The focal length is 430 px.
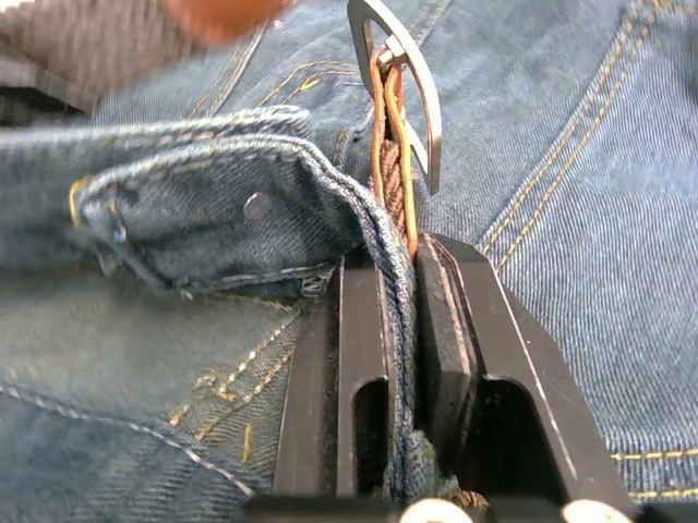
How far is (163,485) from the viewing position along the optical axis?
82 mm

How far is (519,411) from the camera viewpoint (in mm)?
58

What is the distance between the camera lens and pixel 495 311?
68mm

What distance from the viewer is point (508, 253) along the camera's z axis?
0.10 m

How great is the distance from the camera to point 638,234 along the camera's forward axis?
0.328 ft

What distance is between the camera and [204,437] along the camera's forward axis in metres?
0.09

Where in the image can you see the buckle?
(433,118)

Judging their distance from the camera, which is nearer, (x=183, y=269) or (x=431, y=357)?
(x=431, y=357)

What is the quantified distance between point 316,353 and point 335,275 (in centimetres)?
1.5

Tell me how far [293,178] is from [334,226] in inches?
0.50

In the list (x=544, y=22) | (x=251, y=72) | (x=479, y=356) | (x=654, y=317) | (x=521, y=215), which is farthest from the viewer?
(x=251, y=72)

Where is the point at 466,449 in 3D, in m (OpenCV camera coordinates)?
(0.018, 0.029, 0.065)

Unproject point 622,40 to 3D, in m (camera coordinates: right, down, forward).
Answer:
(0.092, -0.074, 0.144)

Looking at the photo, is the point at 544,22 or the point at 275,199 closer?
the point at 275,199

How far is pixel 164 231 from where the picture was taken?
9.3 cm

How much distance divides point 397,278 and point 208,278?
1.95 inches

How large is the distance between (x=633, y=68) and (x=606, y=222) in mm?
69

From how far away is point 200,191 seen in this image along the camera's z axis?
8.9 cm
